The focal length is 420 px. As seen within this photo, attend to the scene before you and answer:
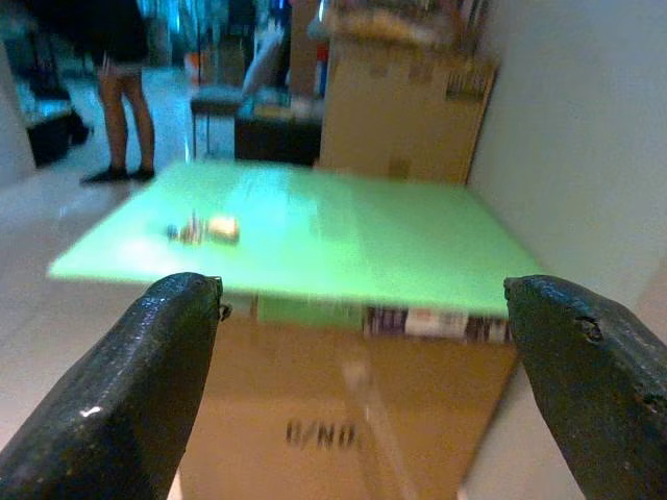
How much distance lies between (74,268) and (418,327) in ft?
1.281

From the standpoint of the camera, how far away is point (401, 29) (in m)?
0.821

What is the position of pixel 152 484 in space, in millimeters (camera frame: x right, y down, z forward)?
(-29, 38, 67)

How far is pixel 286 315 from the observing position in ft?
1.598

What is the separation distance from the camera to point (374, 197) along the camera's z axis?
30.90 inches

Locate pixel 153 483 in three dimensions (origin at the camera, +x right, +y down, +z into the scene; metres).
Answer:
(-0.029, 0.038, 0.068)

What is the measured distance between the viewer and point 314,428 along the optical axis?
0.652m

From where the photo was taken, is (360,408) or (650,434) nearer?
(650,434)

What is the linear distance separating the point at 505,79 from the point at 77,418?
0.875 meters

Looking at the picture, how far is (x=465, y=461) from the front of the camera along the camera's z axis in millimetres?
707

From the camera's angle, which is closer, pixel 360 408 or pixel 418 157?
pixel 360 408

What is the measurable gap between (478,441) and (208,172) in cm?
67.1

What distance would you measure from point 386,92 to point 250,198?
1.133ft

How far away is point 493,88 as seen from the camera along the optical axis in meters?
0.825

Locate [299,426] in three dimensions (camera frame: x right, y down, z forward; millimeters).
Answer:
(-52, 280, 651)

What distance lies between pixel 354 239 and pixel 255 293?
0.193 meters

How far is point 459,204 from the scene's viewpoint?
0.803 meters

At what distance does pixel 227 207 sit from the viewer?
2.155 ft

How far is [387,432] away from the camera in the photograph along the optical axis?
65.7 centimetres

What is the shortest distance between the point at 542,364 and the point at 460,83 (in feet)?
2.729

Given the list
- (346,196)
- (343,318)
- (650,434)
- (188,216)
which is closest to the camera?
(650,434)

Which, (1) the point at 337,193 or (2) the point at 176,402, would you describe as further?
(1) the point at 337,193

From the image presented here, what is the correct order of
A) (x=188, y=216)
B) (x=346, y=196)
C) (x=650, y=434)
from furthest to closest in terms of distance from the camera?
1. (x=346, y=196)
2. (x=188, y=216)
3. (x=650, y=434)
